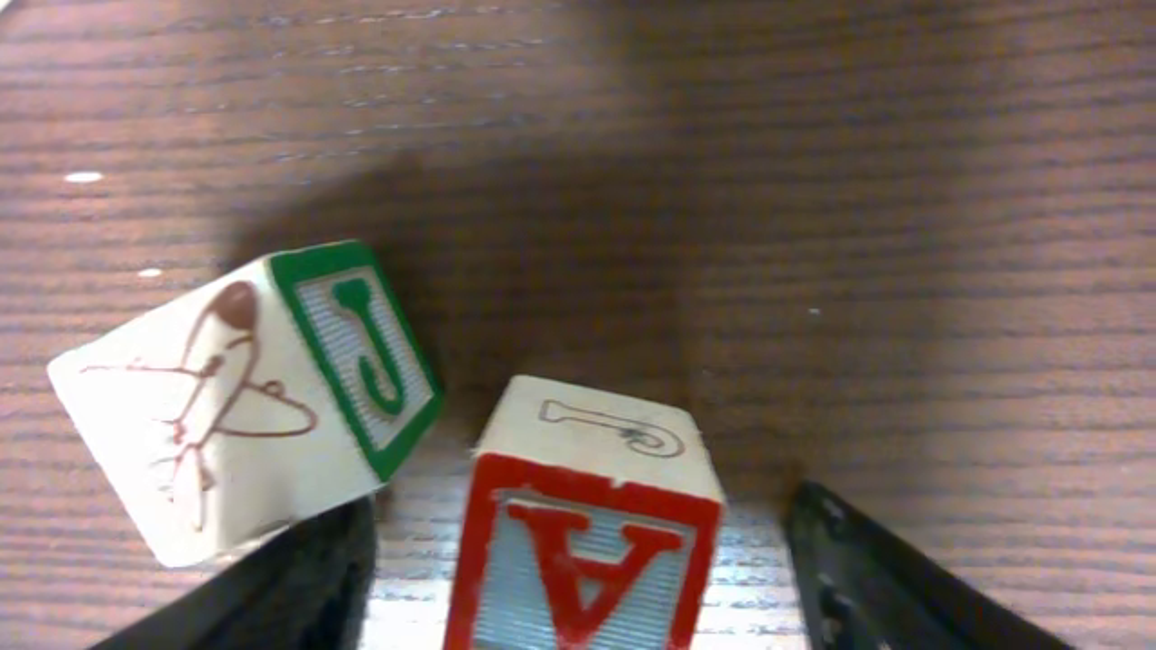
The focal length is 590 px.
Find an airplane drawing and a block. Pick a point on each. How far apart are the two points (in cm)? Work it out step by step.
Airplane drawing: at (199, 396), depth ≈ 6.6 cm
Block: at (250, 399), depth ≈ 6.6 cm
Difference across the image ≈ 0.6 cm
Depth difference = 6.6 − 6.6 = 0.0 cm
Distance = √(difference across the image² + depth difference²) = √(0.6² + 0.0²) = 0.6 cm
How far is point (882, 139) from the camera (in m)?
0.085
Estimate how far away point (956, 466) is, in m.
0.094
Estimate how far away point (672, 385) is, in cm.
9.4
